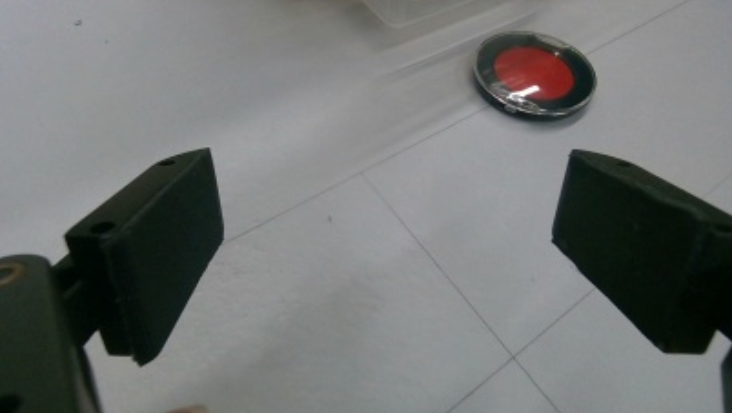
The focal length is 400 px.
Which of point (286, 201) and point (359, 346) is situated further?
point (286, 201)

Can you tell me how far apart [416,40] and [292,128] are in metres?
0.094

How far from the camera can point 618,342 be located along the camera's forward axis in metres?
0.140

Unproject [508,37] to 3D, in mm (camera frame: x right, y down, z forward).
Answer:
(78, -93, 216)

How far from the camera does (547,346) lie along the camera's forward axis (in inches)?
5.44

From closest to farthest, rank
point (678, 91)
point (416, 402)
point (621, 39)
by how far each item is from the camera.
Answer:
point (416, 402) → point (678, 91) → point (621, 39)

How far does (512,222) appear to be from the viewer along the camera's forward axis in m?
0.164

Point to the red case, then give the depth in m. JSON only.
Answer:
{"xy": [534, 75], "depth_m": 0.203}

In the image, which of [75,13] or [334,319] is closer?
[334,319]

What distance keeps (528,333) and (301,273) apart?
0.277 ft

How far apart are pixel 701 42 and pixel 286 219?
265mm

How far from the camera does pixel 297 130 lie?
0.186 metres

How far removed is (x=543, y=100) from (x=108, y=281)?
19.5 cm

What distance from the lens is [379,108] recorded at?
0.195 m

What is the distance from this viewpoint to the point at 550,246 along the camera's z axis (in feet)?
0.521

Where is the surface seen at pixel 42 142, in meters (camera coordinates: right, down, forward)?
(-0.146, -0.029, 0.176)

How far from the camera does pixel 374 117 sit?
19.1cm

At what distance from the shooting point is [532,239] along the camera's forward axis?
0.160 meters
